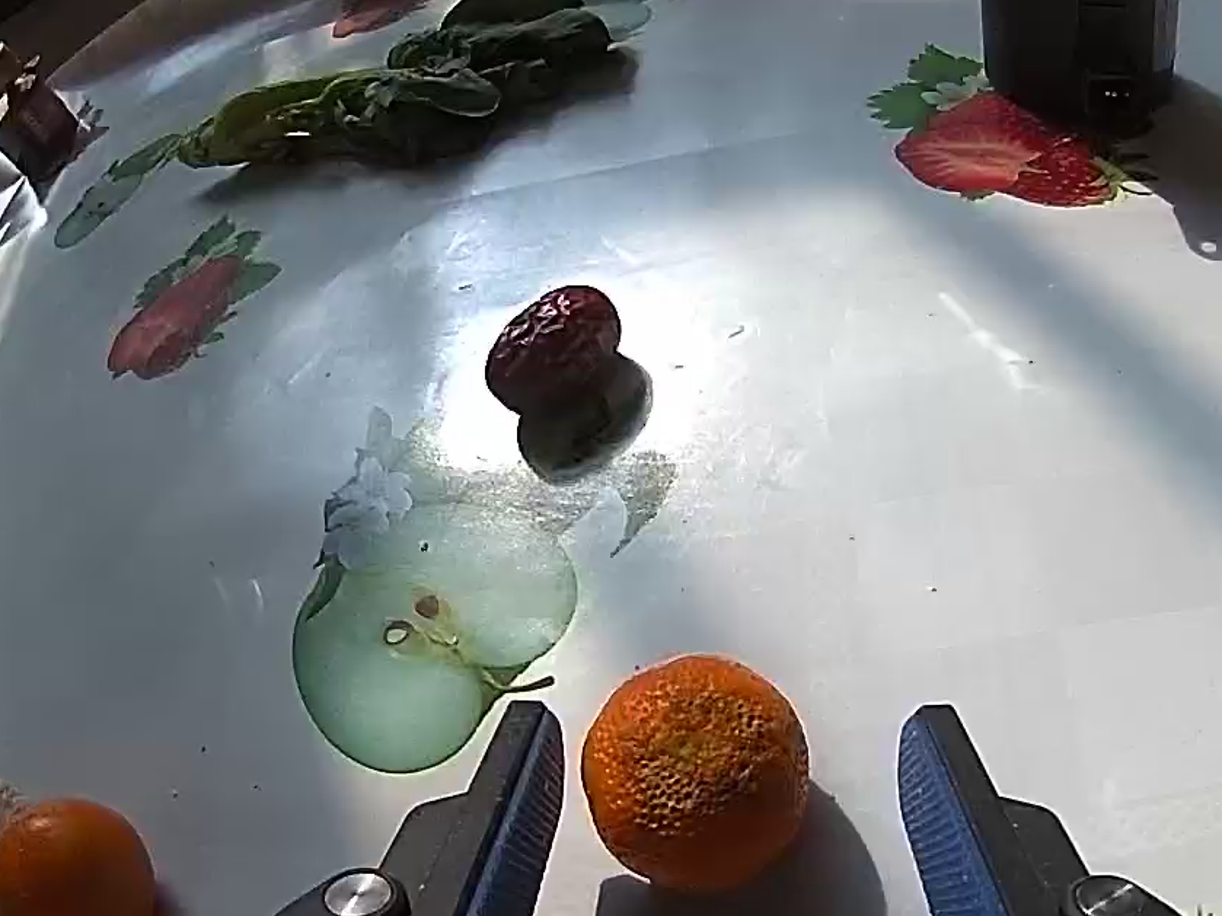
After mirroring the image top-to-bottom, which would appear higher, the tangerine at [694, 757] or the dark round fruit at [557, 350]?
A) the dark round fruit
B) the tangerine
B
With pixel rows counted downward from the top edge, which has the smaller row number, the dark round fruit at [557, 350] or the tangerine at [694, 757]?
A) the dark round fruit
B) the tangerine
A
